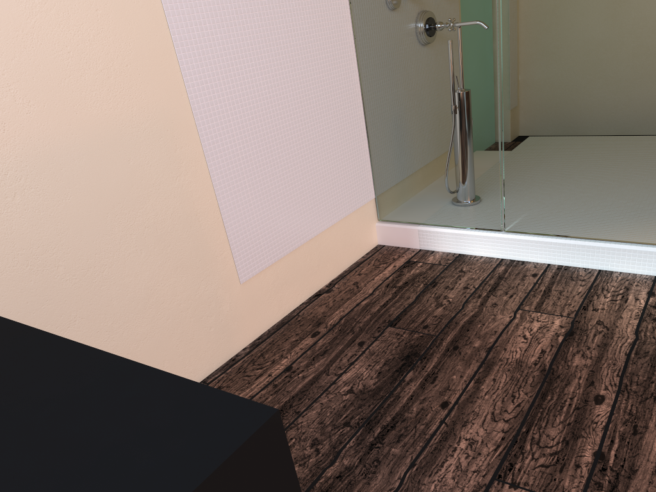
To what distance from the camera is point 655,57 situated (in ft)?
6.62

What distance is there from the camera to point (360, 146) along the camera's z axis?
2788mm

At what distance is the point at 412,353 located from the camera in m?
2.09

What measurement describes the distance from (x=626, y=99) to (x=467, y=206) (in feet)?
2.63

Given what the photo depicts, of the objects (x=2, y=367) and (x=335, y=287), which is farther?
(x=335, y=287)

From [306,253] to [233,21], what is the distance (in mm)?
996

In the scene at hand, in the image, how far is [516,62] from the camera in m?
2.28

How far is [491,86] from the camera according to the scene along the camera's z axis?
2378 millimetres

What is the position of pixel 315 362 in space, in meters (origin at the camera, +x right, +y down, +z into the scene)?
(-0.05, 0.35, 2.12)

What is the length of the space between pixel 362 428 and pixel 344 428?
59 mm

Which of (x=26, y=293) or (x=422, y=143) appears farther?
(x=422, y=143)

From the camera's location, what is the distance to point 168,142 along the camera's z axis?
1.84 meters

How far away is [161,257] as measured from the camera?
187cm

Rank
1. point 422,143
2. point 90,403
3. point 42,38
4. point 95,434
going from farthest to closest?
point 422,143, point 42,38, point 90,403, point 95,434

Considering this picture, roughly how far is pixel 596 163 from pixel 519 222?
43 cm

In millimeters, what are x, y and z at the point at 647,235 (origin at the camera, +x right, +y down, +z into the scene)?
(1303, -135, 2311)

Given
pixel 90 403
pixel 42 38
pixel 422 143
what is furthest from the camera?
pixel 422 143

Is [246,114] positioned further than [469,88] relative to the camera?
No

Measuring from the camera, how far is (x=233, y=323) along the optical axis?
222 centimetres

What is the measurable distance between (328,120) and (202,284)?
0.98 meters

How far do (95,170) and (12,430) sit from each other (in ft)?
3.63

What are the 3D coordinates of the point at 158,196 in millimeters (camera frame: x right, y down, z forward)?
(-546, -233, 1828)

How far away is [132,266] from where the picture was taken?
70.3 inches
